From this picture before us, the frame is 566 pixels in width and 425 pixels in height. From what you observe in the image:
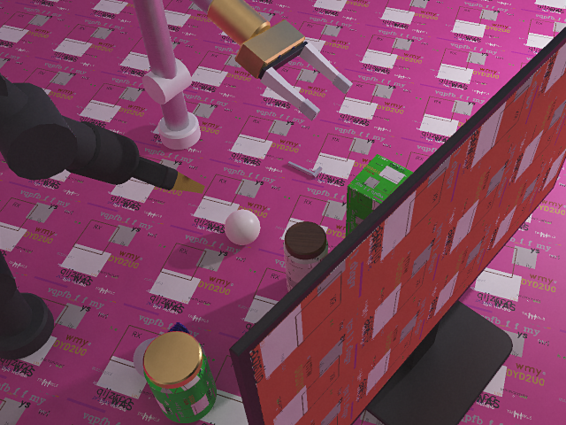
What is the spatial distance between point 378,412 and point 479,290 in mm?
255

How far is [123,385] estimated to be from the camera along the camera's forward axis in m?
0.915

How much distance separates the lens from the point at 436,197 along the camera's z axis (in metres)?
0.535

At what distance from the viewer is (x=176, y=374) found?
30.97 inches

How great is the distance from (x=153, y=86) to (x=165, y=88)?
0.080ft

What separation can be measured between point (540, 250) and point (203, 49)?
793 millimetres

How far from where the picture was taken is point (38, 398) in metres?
0.911

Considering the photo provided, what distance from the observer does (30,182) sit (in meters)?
1.165

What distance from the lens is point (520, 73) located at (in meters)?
0.551

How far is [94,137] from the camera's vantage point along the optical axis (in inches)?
29.97

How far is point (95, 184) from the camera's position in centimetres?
115.4

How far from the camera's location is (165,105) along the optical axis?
1131 millimetres

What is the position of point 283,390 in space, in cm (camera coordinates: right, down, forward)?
(0.0, 13.6, 49.8)

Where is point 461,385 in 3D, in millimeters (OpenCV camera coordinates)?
(242, 235, 873)

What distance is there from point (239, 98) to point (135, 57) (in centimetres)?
26.0

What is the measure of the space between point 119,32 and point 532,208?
3.158ft

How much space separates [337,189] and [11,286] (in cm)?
53.2

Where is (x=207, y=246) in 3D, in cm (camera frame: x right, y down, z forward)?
(-12.2, 5.5, 105.6)
